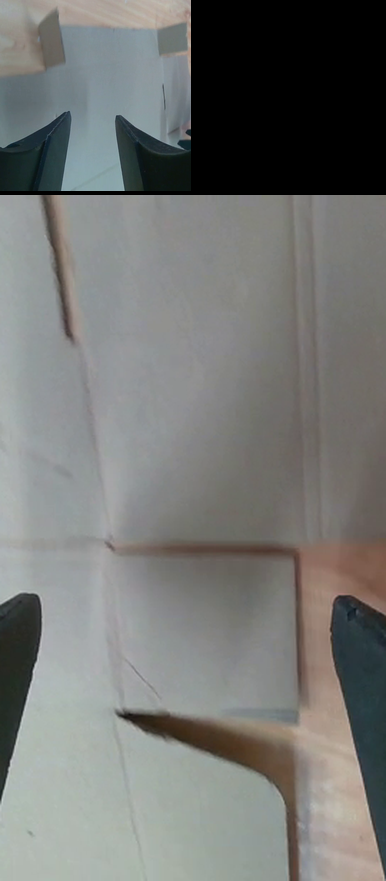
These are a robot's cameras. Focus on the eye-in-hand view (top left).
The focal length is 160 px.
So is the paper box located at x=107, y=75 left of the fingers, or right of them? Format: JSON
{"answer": "right"}
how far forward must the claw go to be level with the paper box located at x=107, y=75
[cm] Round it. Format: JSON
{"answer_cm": 11}
